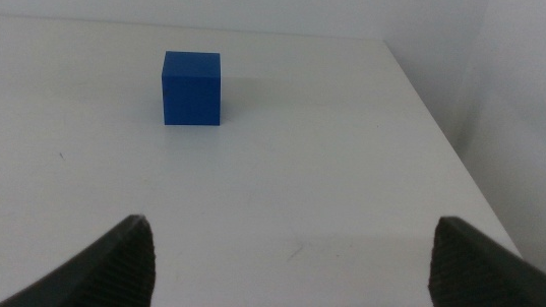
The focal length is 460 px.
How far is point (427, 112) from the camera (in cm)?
49.4
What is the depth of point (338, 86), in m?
0.53
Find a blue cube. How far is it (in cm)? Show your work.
Position in the image: (191, 79)
Edge pixels: (163, 87), (220, 87)
Size in pixels = 220 - 163 = 57 px
Real size ~ 5.0 cm
Distance from the camera = focal length * real size / size in pixels = 460 * 5.0 / 57 = 40.4 cm
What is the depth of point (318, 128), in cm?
44.7
